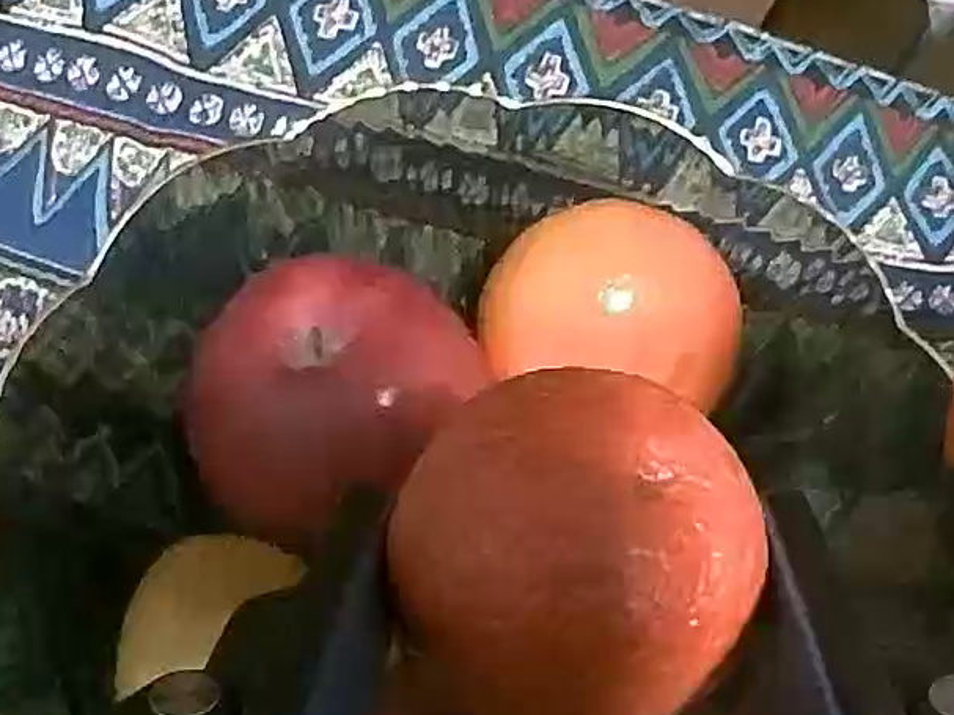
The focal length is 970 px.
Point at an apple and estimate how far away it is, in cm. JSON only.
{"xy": [324, 384], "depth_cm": 19.2}
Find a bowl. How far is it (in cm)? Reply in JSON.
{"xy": [57, 399], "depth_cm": 19.6}
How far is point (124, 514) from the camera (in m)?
0.21
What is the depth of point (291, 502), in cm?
19.2
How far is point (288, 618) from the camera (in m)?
0.09
